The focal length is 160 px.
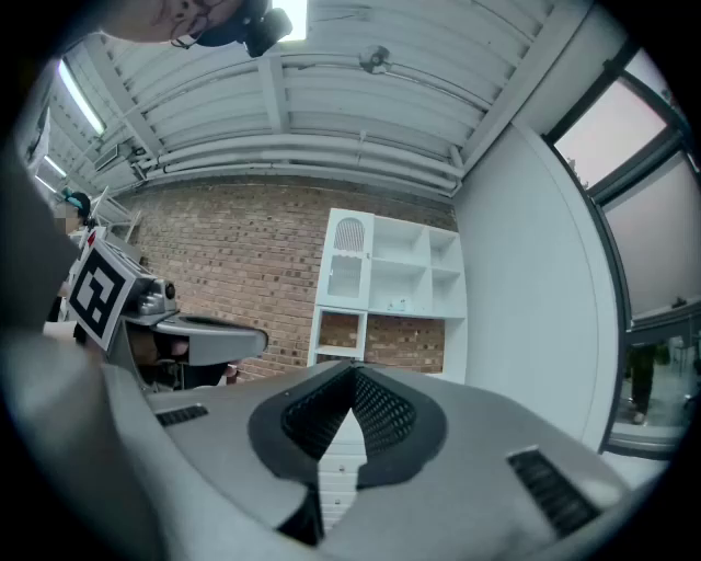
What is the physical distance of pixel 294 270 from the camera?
4.090 ft

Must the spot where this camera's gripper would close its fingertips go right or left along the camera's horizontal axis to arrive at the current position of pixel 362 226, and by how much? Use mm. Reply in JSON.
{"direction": "right", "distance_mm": 74}

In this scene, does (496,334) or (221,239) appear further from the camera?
(221,239)

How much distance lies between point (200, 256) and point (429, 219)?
2.208m

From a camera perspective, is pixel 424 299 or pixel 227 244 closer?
pixel 424 299

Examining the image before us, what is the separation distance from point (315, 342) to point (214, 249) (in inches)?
48.78

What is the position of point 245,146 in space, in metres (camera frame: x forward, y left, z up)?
(1.066, 0.927, 1.168)

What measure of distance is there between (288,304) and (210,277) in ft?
2.432

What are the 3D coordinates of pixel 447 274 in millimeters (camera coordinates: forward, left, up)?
(1105, -696, 35)

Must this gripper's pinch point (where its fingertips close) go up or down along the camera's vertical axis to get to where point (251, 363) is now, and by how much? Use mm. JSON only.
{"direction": "down", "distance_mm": 567}

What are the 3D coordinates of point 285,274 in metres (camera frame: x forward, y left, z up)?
(1.230, 0.515, 0.038)

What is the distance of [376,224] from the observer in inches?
45.13

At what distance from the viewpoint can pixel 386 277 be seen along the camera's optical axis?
1.237m

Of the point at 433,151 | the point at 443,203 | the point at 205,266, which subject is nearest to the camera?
the point at 205,266

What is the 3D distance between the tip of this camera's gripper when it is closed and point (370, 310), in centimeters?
84.1

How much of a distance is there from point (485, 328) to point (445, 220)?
112.1cm

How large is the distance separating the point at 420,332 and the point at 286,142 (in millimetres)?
1903

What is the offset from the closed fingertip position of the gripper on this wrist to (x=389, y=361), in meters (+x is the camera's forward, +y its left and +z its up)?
(1.054, -0.292, -0.566)

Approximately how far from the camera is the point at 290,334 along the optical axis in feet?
3.699

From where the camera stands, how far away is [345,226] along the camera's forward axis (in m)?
1.039

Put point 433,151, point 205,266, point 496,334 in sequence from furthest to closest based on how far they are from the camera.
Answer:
1. point 433,151
2. point 205,266
3. point 496,334

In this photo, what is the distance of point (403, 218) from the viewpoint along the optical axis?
1.489 m

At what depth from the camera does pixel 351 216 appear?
1.053m

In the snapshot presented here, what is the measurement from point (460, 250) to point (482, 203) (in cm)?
58.0

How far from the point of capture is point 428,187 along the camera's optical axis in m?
1.441

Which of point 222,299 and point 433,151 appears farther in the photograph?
point 433,151

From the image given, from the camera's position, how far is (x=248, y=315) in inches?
44.08
